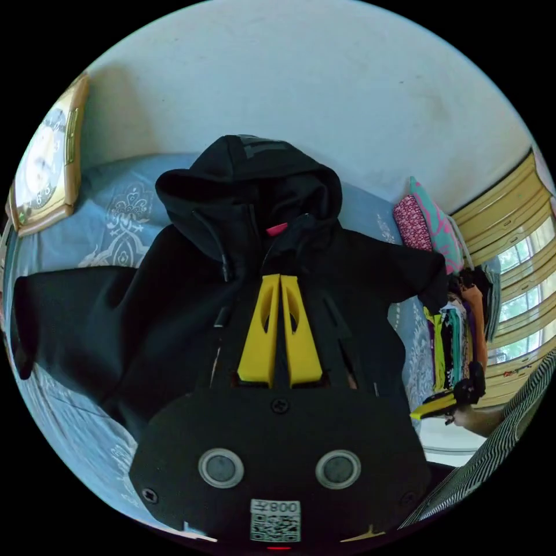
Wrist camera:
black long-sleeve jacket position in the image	[174, 313]
